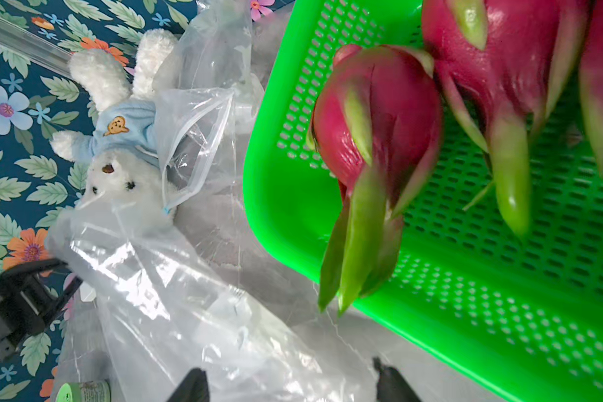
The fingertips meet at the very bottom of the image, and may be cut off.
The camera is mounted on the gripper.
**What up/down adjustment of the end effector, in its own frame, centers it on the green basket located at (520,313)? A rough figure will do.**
4 cm down

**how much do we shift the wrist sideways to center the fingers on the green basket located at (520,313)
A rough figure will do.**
12 cm right

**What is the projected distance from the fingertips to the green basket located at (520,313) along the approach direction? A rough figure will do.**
6 cm

